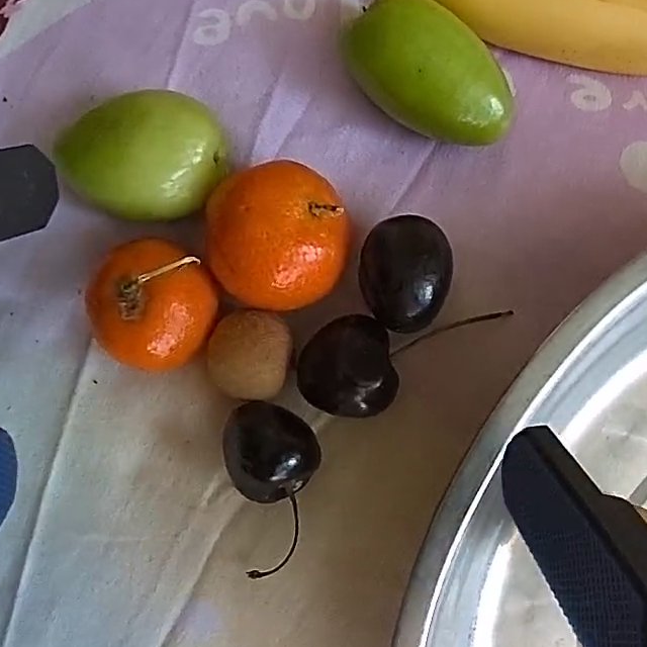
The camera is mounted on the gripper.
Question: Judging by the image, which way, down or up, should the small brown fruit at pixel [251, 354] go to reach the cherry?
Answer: Down.

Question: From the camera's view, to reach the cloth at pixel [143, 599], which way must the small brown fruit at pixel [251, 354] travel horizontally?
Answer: Left.

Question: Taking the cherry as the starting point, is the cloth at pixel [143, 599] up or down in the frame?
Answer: Down.

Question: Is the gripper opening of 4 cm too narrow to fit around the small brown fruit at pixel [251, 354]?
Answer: No.

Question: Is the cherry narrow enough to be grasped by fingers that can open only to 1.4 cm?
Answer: No.

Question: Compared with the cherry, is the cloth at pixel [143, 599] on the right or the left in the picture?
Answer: Left.

